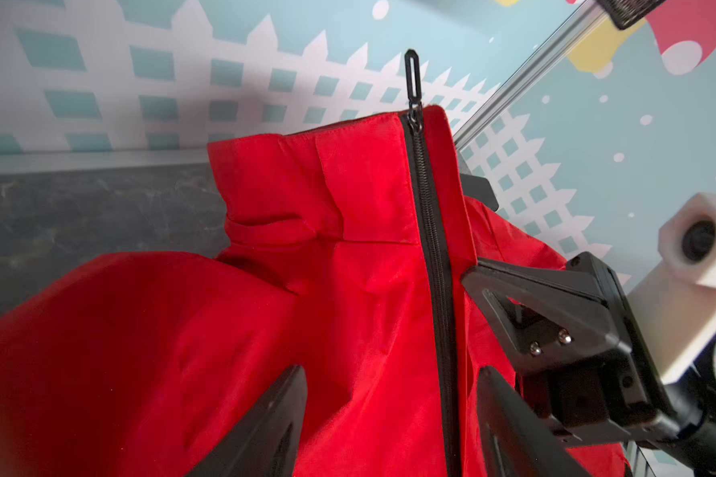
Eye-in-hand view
the zipper lateral position vs fingertips	Right 0.9 inches
the zipper ahead of fingertips along the gripper's axis	3.7 inches
